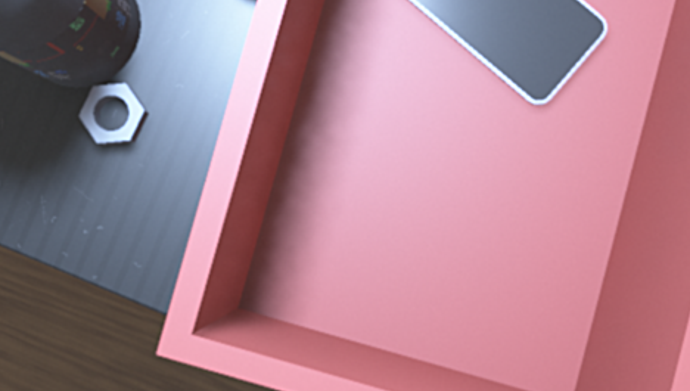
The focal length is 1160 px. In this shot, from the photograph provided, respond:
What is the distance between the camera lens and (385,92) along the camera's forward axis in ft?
2.617

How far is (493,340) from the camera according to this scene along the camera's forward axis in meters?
0.791

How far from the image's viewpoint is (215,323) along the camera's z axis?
658mm

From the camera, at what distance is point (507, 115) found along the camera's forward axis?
0.796m

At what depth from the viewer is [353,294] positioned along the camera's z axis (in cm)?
79.3

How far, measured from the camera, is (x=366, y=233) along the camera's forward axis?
795 millimetres

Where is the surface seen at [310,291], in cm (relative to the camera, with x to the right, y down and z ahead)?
(-2.4, 6.5, 79.4)

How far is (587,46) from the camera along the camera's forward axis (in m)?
0.789

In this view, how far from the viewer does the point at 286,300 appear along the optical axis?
794mm

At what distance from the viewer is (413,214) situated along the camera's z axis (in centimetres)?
79.5
